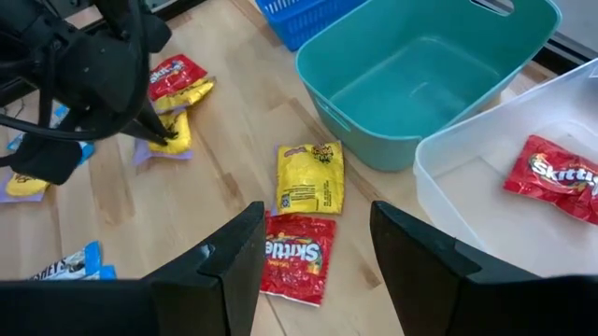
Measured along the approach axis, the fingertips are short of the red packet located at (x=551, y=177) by 13 centimetres.
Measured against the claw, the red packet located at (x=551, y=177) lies right.
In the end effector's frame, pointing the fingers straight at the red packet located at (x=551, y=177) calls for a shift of 20 centimetres right and 4 centimetres down.
